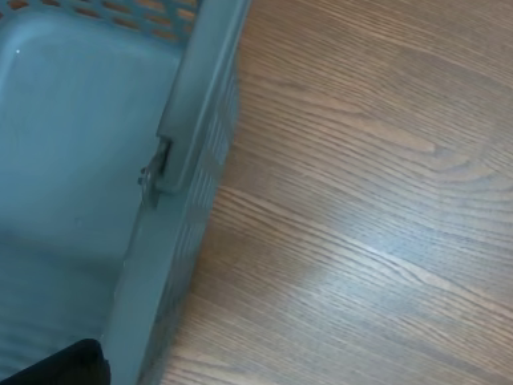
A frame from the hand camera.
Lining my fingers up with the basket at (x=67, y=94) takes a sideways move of 24.1 centimeters to the left.
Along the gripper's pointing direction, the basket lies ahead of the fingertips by 34.3 centimeters.
